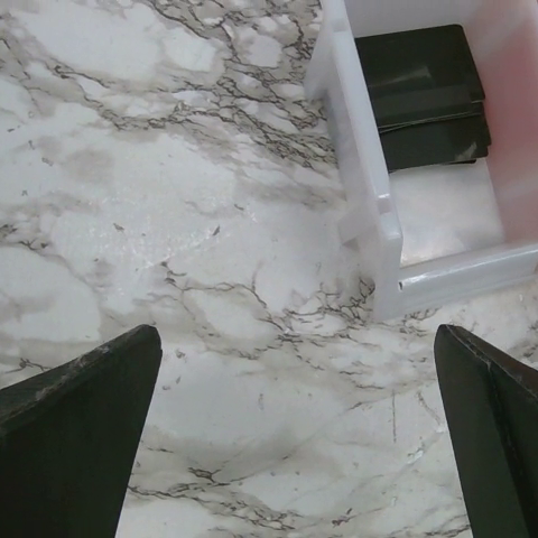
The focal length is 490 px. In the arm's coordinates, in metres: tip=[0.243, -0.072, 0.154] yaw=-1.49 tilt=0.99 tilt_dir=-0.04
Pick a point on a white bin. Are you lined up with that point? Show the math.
White bin: pixel (462, 229)
Where the gripper would land if lowered vertically: (266, 331)
Offset right in the image ≈ 0.127 m
Offset up in the image ≈ 0.064 m
Image right, in the arm's axes = (cos(yaw), sin(yaw)) = (cos(-1.49), sin(-1.49)) = (0.081, -0.997)
Image up, in the arm's axes = (-sin(yaw), cos(yaw)) = (0.997, 0.081)
Move = offset right · image right + offset up · image up = 0.127 · (0.081, -0.997) + 0.064 · (0.997, 0.081) = (0.074, -0.121) m
Target = tip + move = (0.243, -0.072) + (0.074, -0.121) = (0.317, -0.193) m
Length of the move = √(0.074² + (-0.121)²) = 0.142 m
Lined up (within 0.02 m)? 0.142 ≥ 0.02, so no
